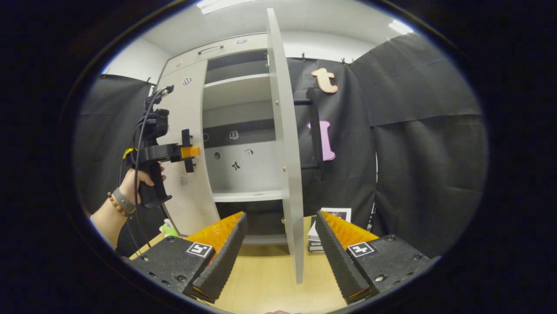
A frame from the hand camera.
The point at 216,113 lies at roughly 639 millimetres from the camera.
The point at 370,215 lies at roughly 1050 millimetres from the camera.
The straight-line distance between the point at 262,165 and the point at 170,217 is 546 millimetres.
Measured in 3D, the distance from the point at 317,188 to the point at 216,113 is 854 millimetres.
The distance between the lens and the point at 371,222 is 1088 millimetres.
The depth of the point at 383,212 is 895 millimetres.
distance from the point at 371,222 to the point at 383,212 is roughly 292 millimetres
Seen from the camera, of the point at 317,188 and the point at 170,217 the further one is the point at 317,188.
